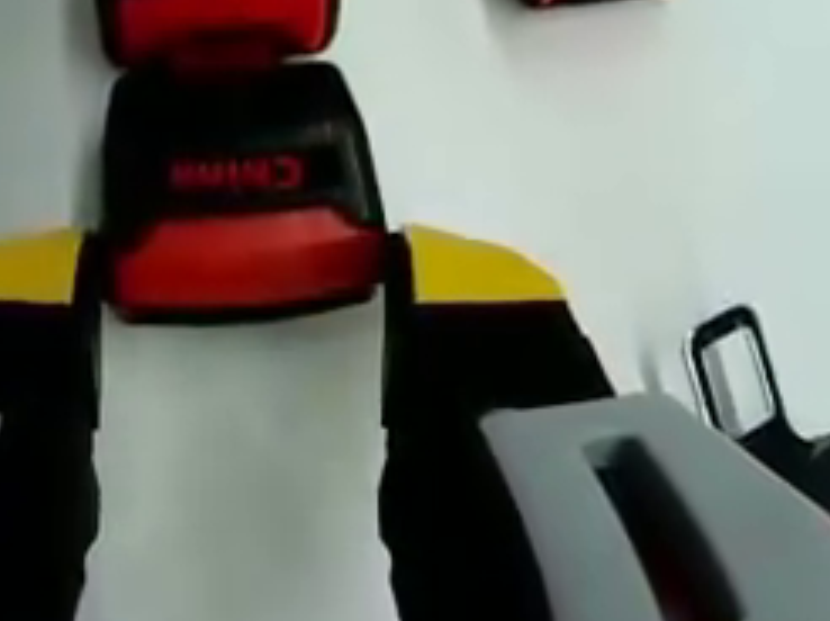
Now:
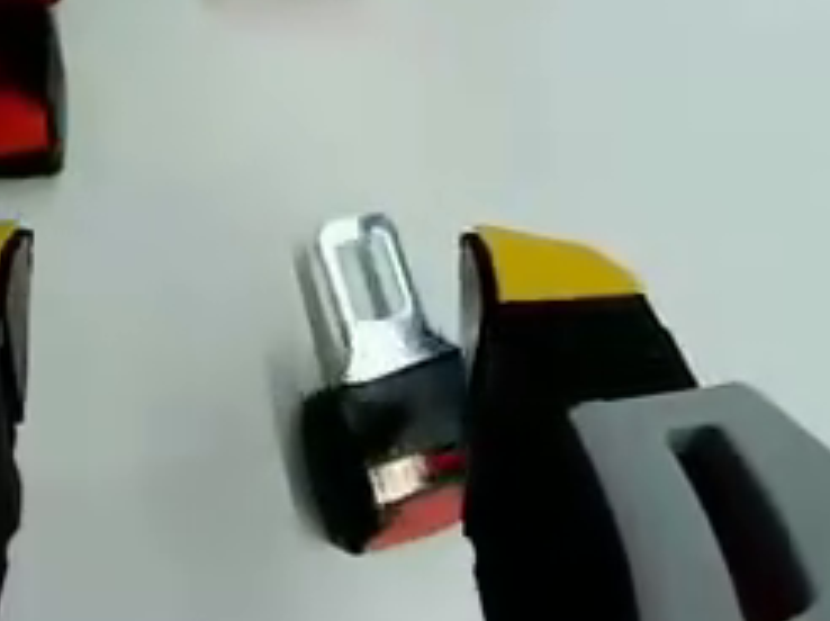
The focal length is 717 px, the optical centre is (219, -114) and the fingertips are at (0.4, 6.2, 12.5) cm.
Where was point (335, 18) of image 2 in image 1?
[649, 56]
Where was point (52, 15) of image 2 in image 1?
[340, 80]
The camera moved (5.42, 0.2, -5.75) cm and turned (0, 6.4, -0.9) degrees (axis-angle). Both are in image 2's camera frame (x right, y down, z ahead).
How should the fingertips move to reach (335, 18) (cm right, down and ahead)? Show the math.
In image 1: (649, 56)
Lens distortion: too large to triangulate
Estimated depth ≈ 22.6 cm
Right of the camera = (x − centre x) × depth / focal length = (335 − 219) × 22.6 / 717 = 3.7 cm
Down from the camera = (y − centre y) × depth / focal length = (18 − (-114)) × 22.6 / 717 = 4.2 cm
From the fingertips = (right, down, depth) − fingertips = (3.7, 4.2, 22.6) − (0.4, 6.2, 12.5) = (3.3, -2.0, 10.1) cm
Is that point where the fingertips would close? no
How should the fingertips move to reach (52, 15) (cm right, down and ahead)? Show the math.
In image 1: (340, 80)
Lens distortion: small
With the camera's turn undone = (340, 80) rotated by (0, -6.4, 0.9) degrees = (256, 79)
Shift in x = 256 − 52 = 204 px
Pixels from centre = 256 − 219 = 37 px
Depth = (focal length × move right − pixels from centre × move ahead) / shift = (717 × 5.42 − 37 × (-5.75)) / 204 = (3886.14 − (-212.75)) / 204 = 4098.89 / 204 = 20.1 cm
Right of the camera = (x − centre x) × depth / focal length = (52 − 219) × 20.1 / 717 = -4.7 cm
Down from the camera = (y − centre y) × depth / focal length = (15 − (-114)) × 20.1 / 717 = 3.6 cm
From the fingertips = (right, down, depth) − fingertips = (-4.7, 3.6, 20.1) − (0.4, 6.2, 12.5) = (-5.1, -2.6, 7.6) cm
Is that point where the fingertips would close? no
